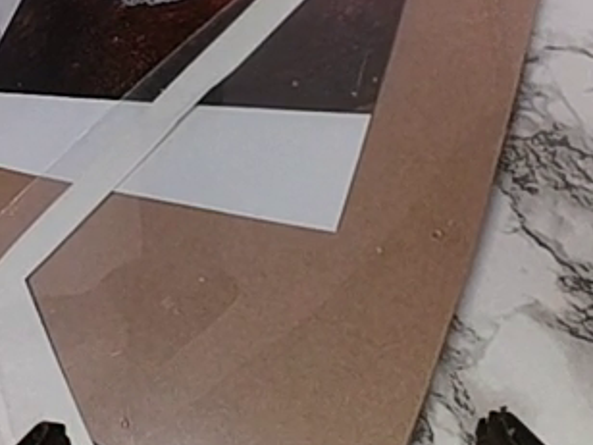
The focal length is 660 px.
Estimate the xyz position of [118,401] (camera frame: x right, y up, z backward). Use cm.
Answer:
(-7.2, -7.5, -26.1)

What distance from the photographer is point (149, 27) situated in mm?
345

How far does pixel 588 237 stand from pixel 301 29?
158mm

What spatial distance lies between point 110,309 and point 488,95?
0.179 meters

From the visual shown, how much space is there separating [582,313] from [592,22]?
10.9cm

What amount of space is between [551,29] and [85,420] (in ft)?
0.805

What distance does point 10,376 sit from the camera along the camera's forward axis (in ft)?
0.969

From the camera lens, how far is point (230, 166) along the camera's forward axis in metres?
0.279

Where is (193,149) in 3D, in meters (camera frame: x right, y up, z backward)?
(-0.046, 0.032, -0.293)

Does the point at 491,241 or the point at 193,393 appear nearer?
the point at 491,241

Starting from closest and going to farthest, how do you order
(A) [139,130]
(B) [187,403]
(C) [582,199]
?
1. (C) [582,199]
2. (B) [187,403]
3. (A) [139,130]

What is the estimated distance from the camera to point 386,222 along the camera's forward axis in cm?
23.6

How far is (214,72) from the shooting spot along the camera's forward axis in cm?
30.5

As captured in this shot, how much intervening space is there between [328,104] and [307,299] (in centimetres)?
8.1

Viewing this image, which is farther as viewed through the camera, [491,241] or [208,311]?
[208,311]

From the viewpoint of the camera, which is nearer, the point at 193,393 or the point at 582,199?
the point at 582,199

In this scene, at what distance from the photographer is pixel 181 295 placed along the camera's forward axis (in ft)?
0.873

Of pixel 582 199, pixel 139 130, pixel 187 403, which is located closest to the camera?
pixel 582 199

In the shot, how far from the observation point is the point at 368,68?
0.264 metres

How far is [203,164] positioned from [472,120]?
118mm

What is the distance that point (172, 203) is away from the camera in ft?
0.941

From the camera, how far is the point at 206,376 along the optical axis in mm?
247

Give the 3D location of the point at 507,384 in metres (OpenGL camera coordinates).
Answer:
(0.066, -0.052, -0.198)
